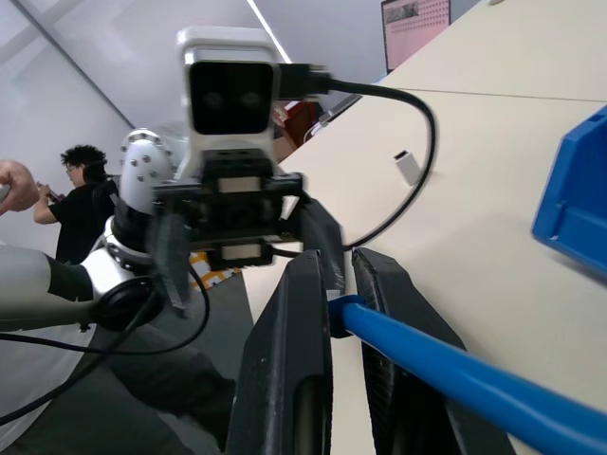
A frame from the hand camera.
Query: Between the spot at (x=240, y=263) and the spot at (x=454, y=296), which is further from where the shot was taken?
Result: spot at (x=454, y=296)
Query: Give the pixel coordinates of the white coupler.
Result: (x=407, y=167)
